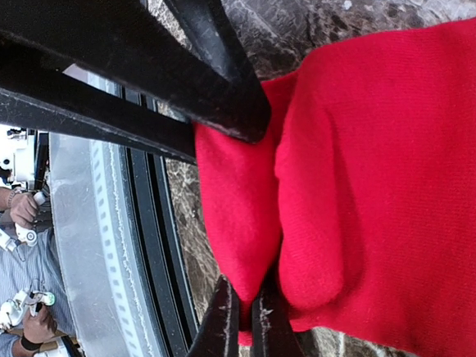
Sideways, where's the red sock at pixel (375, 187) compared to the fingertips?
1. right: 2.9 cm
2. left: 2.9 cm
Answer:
1
